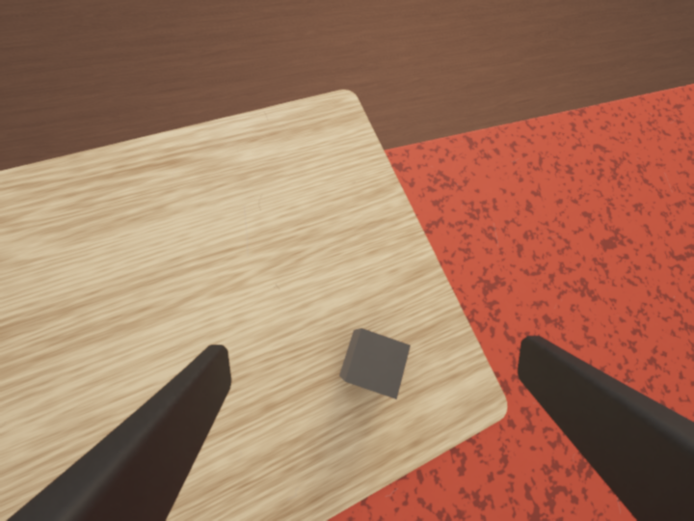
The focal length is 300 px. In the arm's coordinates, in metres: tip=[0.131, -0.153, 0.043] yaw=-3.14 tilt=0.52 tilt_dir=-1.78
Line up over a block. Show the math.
Block: pixel (375, 362)
Going straight down, the gripper lands at: (338, 351)
Error right in the picture ≈ 0.018 m
Error up in the picture ≈ -0.006 m
Picture right, in the arm's axes = (cos(yaw), sin(yaw)) = (cos(-3.14), sin(-3.14)) = (-1.000, -0.002)
Picture up, in the arm's axes = (-sin(yaw), cos(yaw)) = (0.002, -1.000)
Move = error right × picture right + error up × picture up = 0.018 × (-1.000, -0.002) + (-0.006) × (0.002, -1.000) = (-0.018, 0.006) m
New position = tip + move = (0.131, -0.153) + (-0.018, 0.006) = (0.113, -0.147) m
Distance to move = √((-0.018)² + 0.006²) = 0.019 m
Lined up before moving (within 0.02 m)? 0.019 < 0.02, so yes
